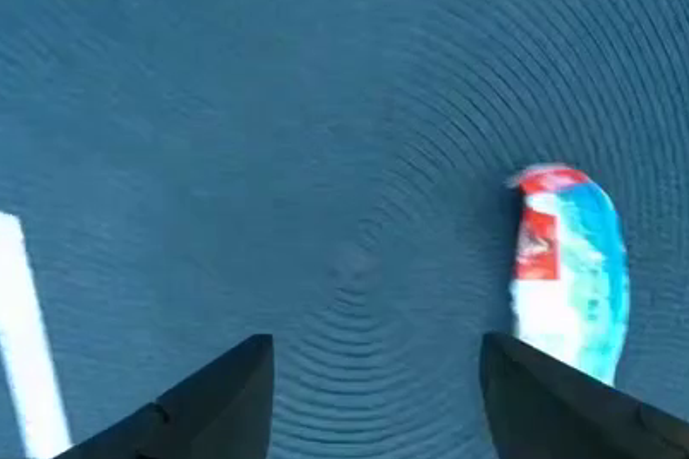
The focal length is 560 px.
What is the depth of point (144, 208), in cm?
19.7
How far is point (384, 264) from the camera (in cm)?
21.6
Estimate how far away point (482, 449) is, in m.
0.235
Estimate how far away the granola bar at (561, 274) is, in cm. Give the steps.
Physical size ~ 4.4 cm
Edge pixels: (513, 274), (628, 274)
Size in the image = 628 - 513 = 115 px
Distance from the camera = focal length * physical size / size in the image = 560 * 4.4 / 115 = 21.4 cm
